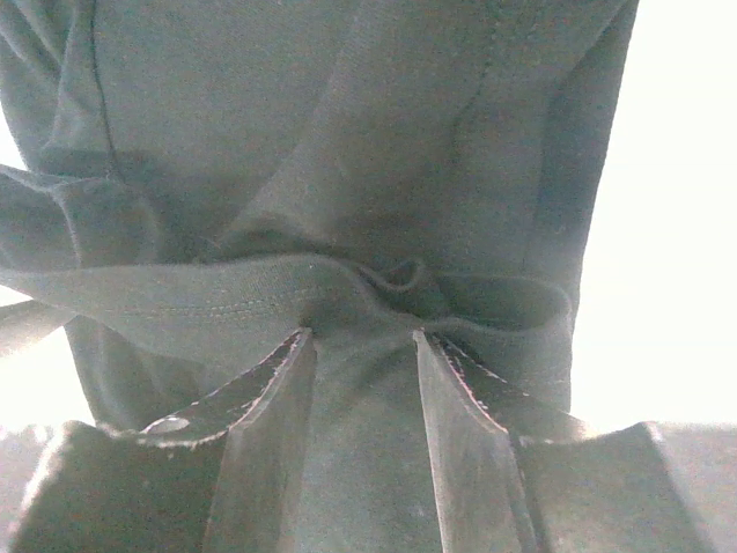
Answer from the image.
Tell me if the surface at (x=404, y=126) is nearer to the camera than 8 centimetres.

No.

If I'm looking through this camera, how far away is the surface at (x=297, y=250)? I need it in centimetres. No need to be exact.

It's 14 centimetres away.

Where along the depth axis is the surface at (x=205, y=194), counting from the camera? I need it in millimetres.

Approximately 152 millimetres.

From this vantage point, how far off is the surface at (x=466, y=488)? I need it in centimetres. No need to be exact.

I'd estimate 7 centimetres.

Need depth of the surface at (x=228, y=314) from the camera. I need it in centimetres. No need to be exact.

14 centimetres or so.

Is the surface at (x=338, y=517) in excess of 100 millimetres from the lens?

Yes.

